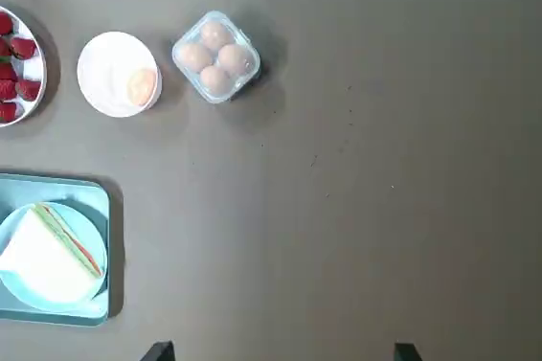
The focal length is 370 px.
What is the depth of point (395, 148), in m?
0.59
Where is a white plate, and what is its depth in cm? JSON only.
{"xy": [109, 58], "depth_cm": 55.8}
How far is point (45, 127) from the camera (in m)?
0.59
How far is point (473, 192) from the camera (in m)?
0.60
